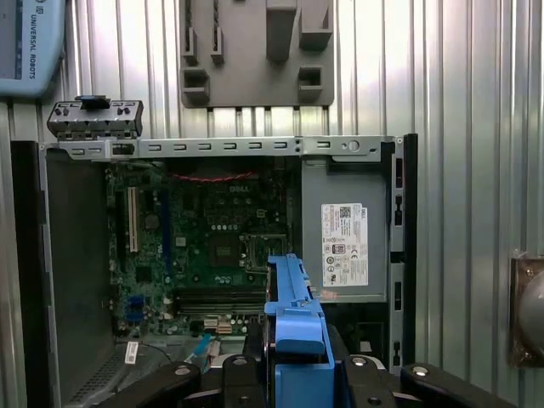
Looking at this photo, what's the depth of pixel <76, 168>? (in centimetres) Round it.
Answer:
37 centimeters.
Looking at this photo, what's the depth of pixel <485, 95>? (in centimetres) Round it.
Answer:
46 centimeters.
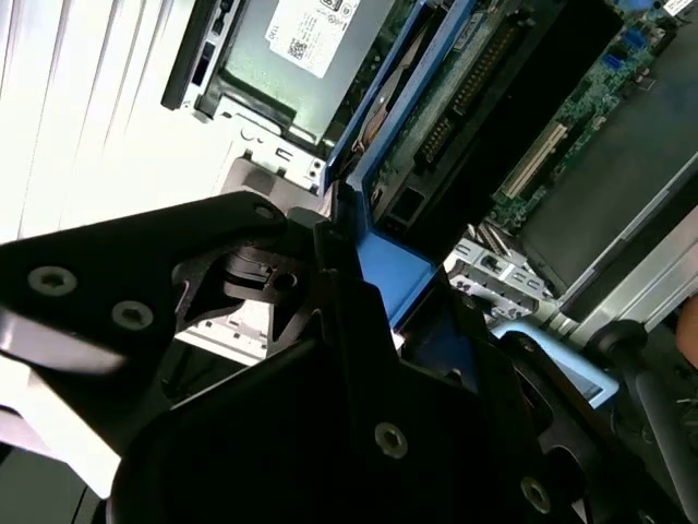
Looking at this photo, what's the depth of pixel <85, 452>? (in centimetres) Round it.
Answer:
6 centimeters.
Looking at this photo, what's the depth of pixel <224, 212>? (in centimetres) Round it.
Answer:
10 centimeters.
